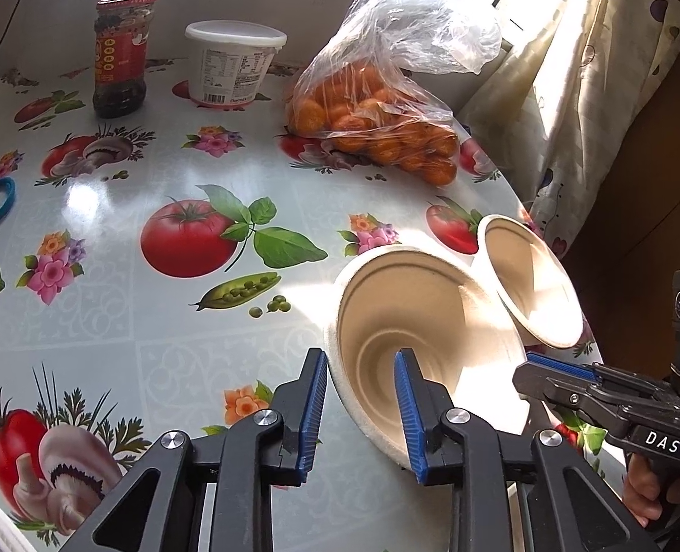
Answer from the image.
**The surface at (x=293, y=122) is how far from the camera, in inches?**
11.2

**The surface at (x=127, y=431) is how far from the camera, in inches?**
4.5

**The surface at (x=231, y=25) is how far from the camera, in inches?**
10.0

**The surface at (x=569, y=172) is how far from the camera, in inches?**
17.4

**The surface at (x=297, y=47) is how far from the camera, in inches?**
15.6

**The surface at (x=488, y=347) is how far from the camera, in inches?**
7.1

